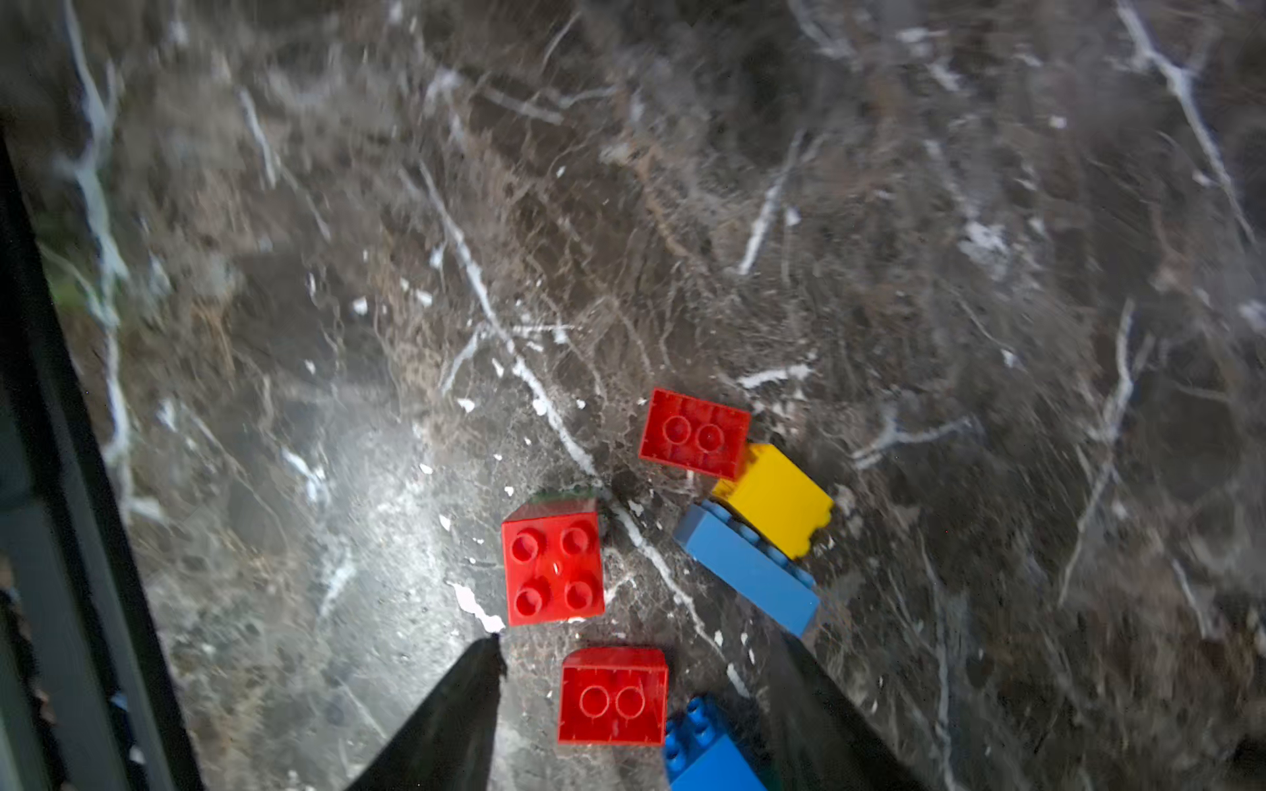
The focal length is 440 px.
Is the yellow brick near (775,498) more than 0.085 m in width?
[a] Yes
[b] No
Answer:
b
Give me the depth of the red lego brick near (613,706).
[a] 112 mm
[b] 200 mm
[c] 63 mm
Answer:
b
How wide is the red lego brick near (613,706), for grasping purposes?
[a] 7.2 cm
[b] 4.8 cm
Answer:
b
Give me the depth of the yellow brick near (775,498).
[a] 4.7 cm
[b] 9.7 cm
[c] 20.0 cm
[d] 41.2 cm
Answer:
c
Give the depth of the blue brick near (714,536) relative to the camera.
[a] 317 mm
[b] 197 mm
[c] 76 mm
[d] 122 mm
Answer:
b
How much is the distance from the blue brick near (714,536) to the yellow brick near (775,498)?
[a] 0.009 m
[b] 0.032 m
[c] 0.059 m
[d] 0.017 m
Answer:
b
